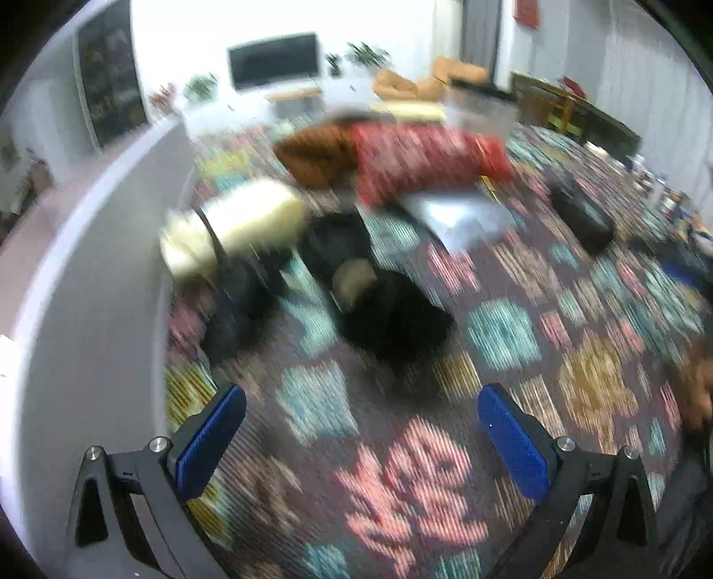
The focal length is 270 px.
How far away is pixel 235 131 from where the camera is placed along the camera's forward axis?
0.435m

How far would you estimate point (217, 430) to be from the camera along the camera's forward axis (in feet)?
0.260

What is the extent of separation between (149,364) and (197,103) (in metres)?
2.999

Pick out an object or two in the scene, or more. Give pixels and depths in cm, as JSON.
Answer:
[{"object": "brown cushion", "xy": [317, 154], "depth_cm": 23.2}, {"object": "grey cloth", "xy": [464, 214], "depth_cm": 19.3}, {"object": "patterned cloth", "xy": [513, 356], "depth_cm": 14.0}, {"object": "cream cushion", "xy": [236, 227], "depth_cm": 16.7}, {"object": "red patterned cushion", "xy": [424, 163], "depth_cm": 18.5}]

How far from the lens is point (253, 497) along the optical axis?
0.096 meters

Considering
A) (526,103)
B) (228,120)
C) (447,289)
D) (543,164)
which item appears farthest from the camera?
(228,120)

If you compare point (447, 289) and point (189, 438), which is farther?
point (447, 289)

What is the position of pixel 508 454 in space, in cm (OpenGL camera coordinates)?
(5.2, -5.3, -7.6)

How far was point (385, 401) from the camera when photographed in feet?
0.417

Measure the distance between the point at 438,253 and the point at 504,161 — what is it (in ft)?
0.345

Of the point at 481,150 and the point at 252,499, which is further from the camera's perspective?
the point at 481,150

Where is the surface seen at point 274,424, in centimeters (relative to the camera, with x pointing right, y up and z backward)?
(-4.2, -5.7, -11.9)

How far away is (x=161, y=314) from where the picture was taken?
0.495 ft

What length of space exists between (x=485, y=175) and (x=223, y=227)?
20.5 centimetres

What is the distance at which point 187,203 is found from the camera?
250 millimetres

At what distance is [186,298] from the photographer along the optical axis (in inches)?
6.60

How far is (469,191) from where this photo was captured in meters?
0.204

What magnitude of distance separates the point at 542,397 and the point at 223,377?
0.178 metres
